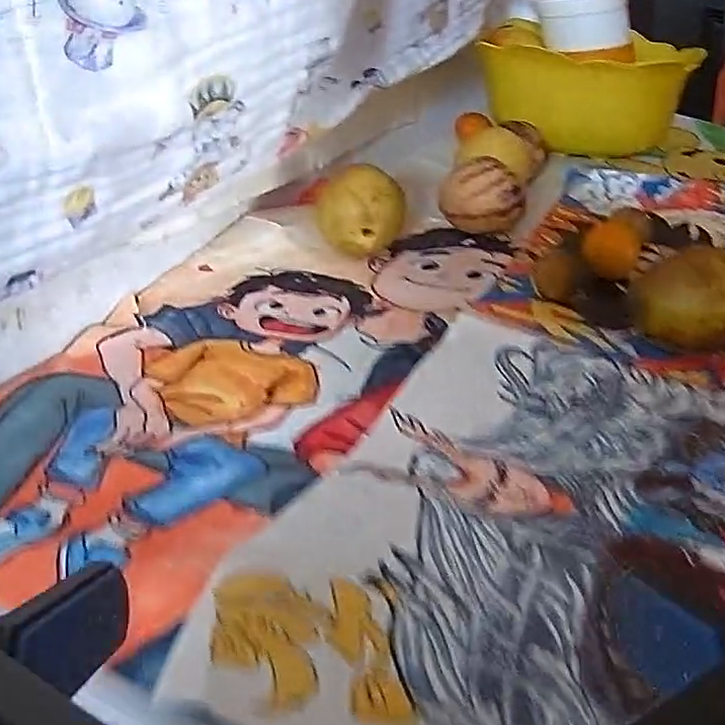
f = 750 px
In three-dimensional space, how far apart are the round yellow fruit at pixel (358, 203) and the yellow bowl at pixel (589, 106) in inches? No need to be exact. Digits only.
11
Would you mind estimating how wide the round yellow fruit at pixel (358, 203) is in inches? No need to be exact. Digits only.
2
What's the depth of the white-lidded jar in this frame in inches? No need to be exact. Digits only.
22
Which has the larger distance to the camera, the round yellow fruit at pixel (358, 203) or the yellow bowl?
yellow bowl
